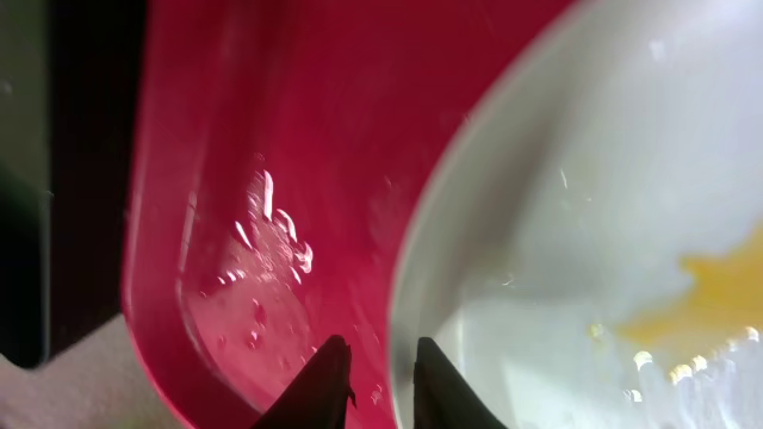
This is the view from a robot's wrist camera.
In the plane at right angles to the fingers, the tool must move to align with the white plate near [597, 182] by 5 cm right and 4 cm up.
